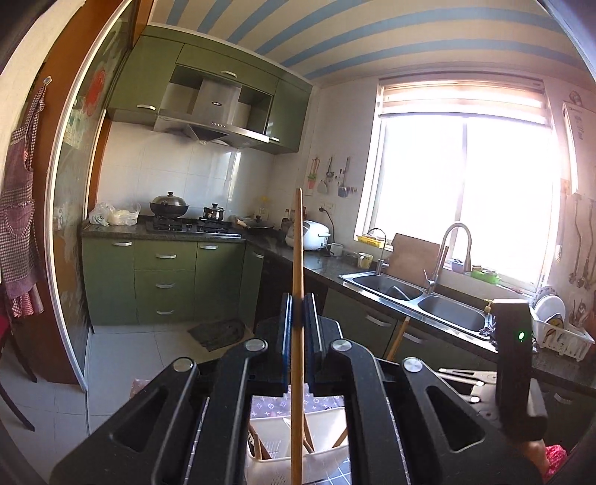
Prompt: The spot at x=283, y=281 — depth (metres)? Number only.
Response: 1.41

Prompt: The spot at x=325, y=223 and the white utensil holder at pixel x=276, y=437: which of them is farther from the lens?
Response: spot at x=325, y=223

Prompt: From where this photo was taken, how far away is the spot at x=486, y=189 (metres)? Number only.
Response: 1.02

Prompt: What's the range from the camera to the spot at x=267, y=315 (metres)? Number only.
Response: 1.56

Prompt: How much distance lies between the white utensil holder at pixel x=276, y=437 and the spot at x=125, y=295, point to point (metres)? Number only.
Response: 1.58

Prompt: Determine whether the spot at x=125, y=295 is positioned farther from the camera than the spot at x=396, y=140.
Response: no

